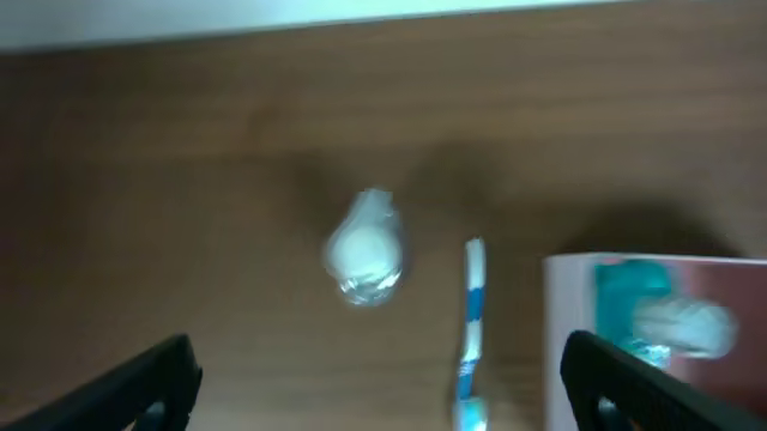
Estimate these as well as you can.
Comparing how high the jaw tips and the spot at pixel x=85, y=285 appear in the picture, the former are lower.
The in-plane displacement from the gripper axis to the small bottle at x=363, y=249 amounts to 0.014 metres left and 0.072 metres down.
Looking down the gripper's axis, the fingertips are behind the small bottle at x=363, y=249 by 0.169 metres.
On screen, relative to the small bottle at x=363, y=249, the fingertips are lower.
